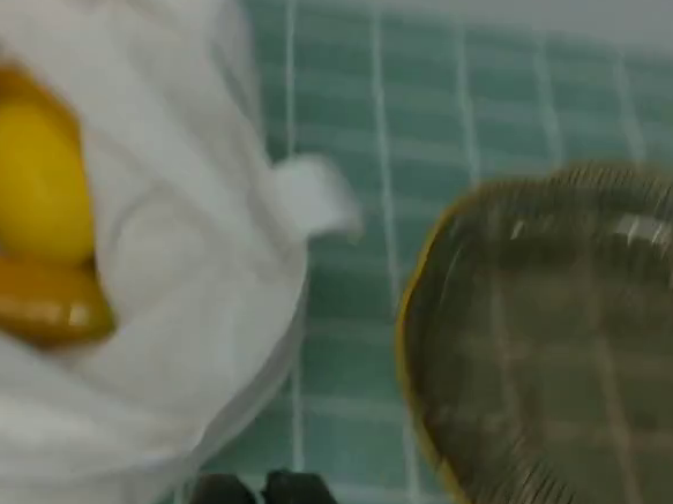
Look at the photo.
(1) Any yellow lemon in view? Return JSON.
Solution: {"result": true}
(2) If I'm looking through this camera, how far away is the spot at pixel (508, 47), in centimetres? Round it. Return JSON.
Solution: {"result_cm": 62}
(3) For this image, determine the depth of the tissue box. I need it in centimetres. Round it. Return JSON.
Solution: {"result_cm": null}
